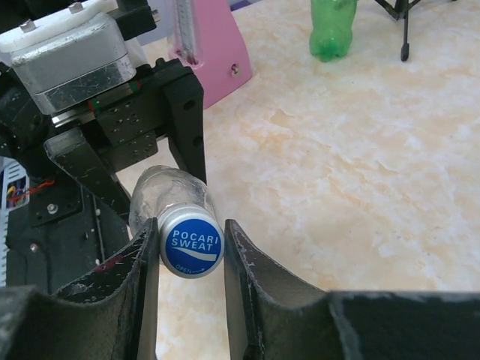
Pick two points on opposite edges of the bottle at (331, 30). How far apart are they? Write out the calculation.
Physical span ≈ 5.5 cm
Endpoints: (313, 30), (352, 31)
Apparent span = sqrt((352 - 313)^2 + (31 - 30)^2) = 39 px
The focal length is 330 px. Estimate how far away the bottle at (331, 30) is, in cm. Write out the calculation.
Depth = focal length * physical span / apparent span = 330 * 5.5 / 39 = 46.5 cm
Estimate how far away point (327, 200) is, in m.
0.363
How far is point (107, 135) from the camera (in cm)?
19.8
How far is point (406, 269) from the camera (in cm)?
30.4
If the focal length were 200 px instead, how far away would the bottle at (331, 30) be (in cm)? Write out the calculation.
Depth = focal length * physical span / apparent span = 200 * 5.5 / 39 = 28.2 cm
